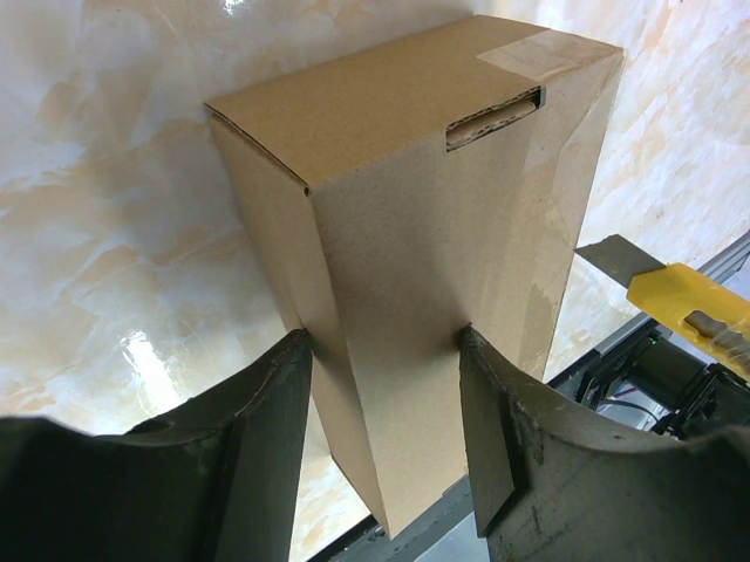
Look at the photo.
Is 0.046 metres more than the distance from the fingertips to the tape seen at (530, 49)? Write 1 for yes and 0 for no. 0
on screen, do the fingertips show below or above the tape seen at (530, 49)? below
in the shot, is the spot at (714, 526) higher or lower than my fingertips lower
